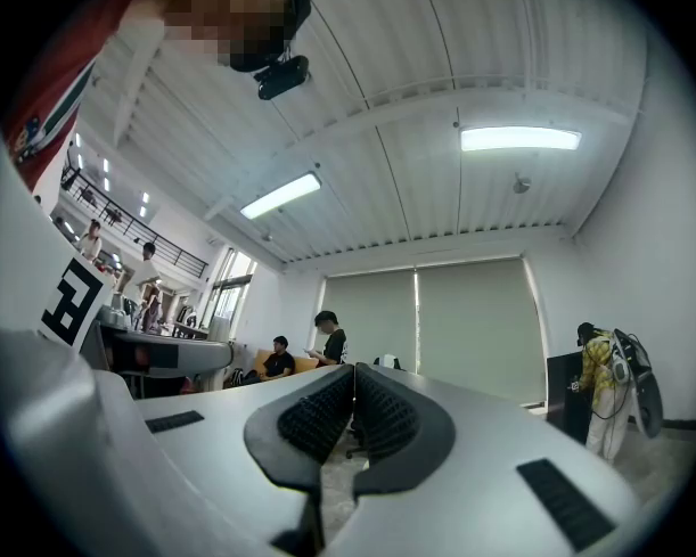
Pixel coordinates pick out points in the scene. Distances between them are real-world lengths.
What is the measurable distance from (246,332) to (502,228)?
5969 millimetres

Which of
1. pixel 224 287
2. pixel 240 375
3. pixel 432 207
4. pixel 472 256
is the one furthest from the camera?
pixel 224 287

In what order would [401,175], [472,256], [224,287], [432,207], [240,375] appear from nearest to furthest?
[401,175], [432,207], [472,256], [240,375], [224,287]

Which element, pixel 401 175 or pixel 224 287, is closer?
pixel 401 175

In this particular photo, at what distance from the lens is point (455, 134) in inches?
49.71

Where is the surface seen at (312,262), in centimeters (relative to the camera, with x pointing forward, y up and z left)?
(380.9, 35.6, 79.2)

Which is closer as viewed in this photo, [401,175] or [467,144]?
[467,144]

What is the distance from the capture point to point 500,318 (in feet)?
6.783

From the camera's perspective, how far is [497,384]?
1.741m

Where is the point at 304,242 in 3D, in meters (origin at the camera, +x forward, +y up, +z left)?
(3.350, 0.726, 0.865)

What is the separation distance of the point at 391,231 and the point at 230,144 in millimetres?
2654

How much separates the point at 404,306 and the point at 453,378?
4.524 feet

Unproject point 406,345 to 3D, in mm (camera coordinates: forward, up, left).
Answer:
(2582, -1087, -932)

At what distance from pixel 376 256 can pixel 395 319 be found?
118.0cm

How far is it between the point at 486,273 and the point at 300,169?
10.605ft

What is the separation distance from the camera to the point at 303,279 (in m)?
3.843

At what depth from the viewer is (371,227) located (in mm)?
2746

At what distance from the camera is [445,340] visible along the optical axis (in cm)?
235.0

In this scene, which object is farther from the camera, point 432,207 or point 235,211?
point 235,211

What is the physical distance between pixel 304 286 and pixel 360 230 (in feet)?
5.784

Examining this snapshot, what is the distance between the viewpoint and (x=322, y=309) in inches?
139.15

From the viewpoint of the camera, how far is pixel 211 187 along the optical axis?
219.9 centimetres

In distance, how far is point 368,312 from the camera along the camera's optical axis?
307.7 centimetres
